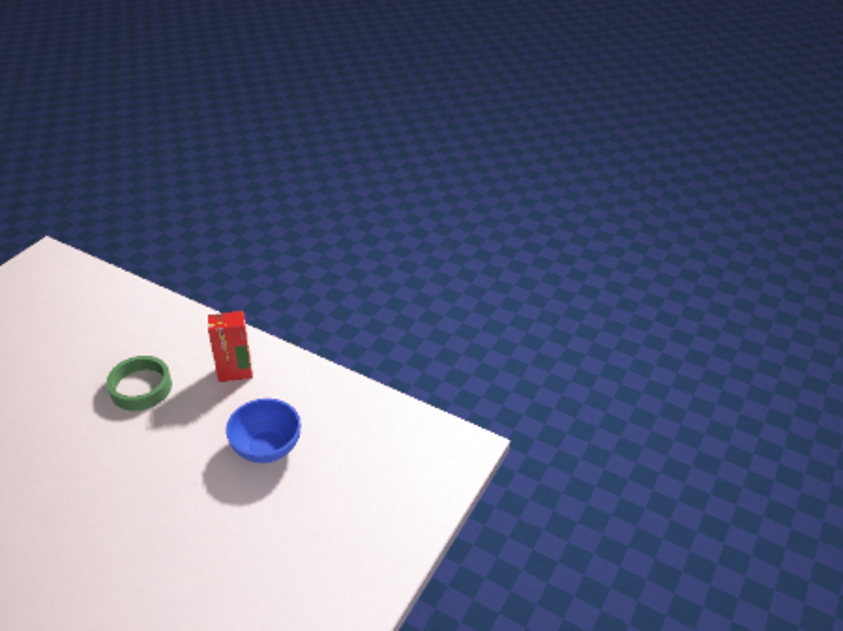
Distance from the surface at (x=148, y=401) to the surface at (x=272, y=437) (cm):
19.5 cm
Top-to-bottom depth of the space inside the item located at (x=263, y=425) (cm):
4.1 cm
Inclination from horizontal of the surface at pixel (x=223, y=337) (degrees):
88°
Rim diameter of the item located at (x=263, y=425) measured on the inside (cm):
9.3 cm
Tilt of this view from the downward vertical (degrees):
49°
